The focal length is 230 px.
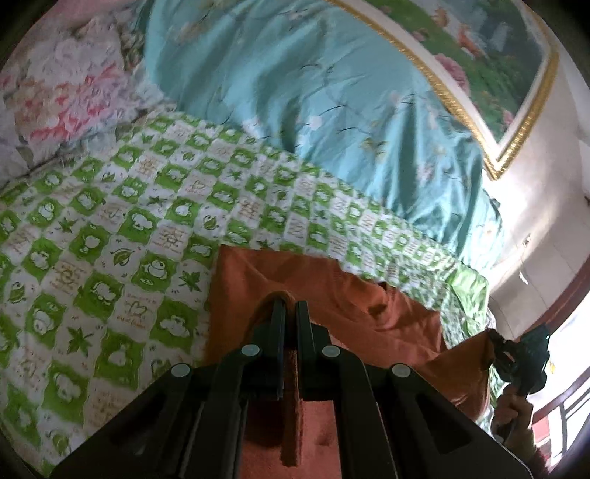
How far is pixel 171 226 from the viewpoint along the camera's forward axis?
0.803ft

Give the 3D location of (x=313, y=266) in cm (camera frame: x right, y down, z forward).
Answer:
(3.2, 2.7, 31.9)

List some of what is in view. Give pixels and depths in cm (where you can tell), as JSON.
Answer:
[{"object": "orange garment", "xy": [332, 306], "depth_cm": 30.6}, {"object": "floral pillow", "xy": [63, 92]}, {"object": "rumpled turquoise floral quilt", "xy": [313, 92], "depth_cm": 34.4}, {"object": "bed", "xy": [111, 228], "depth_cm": 19.2}]

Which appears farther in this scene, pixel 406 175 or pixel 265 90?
pixel 406 175

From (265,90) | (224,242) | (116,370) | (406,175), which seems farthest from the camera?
(406,175)

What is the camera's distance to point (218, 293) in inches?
8.46

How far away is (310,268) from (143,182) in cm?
26.2

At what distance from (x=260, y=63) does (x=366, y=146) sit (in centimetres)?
26.3

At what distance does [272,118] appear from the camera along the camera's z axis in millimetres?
387

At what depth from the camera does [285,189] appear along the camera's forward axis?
14.93 inches

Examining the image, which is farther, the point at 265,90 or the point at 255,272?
the point at 265,90

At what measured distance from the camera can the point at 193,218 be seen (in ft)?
0.887

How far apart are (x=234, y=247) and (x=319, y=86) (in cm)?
32.0

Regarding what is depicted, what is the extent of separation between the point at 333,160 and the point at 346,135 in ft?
0.196

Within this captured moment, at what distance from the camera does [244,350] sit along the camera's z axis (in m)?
0.075

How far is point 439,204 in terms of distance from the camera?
0.506 meters

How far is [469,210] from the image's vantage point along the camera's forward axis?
547mm

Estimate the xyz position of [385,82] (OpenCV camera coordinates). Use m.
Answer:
(0.183, -0.319, 0.327)
